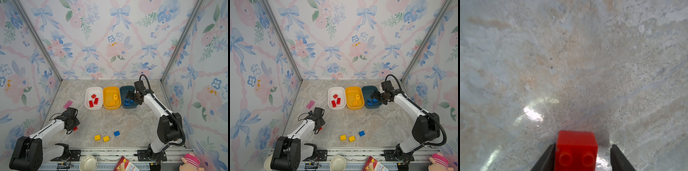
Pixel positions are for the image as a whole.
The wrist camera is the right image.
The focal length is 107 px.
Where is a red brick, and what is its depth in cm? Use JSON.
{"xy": [575, 153], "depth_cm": 7.5}
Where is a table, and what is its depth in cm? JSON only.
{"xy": [598, 57], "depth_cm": 9.1}
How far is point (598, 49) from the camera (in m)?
0.090
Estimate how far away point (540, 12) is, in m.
0.082
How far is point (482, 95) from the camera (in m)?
0.085
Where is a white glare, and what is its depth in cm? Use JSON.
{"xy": [532, 114], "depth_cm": 9.1}
